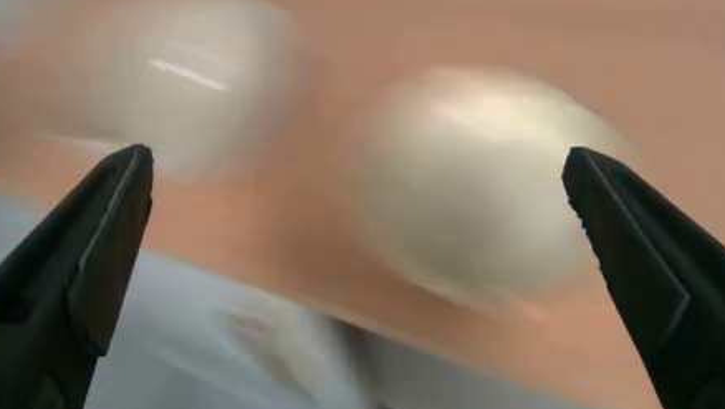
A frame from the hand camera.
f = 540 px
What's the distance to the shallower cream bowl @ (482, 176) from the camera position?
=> 0.353 m
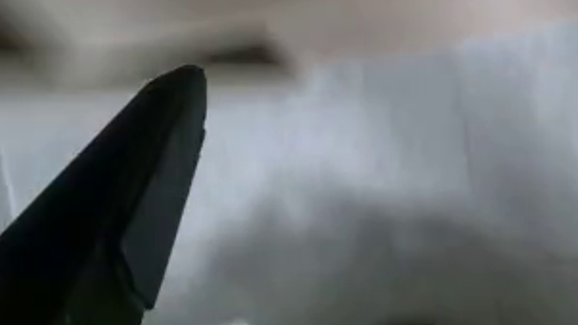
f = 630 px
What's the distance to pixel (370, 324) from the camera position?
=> 0.754 m
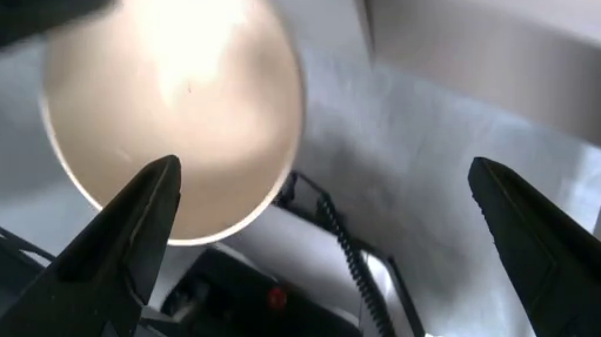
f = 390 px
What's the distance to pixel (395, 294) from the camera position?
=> 0.520 m
